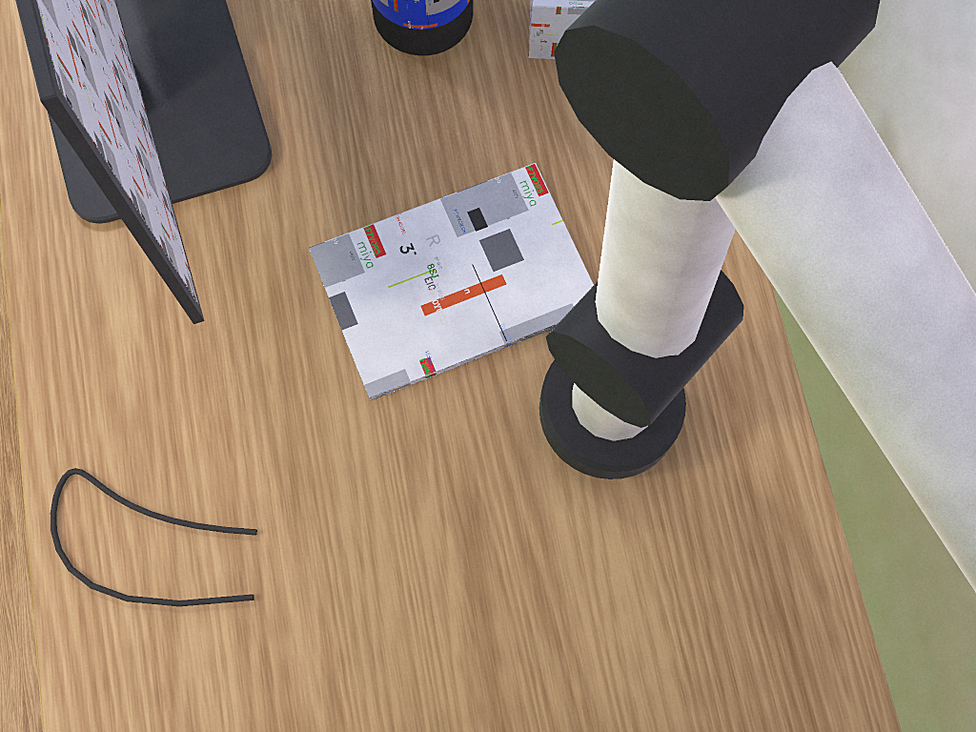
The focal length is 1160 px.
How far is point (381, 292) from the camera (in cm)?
93.5
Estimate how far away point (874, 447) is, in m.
1.28
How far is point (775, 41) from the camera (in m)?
0.41
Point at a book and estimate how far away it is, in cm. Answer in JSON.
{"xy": [452, 279], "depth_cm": 93.9}
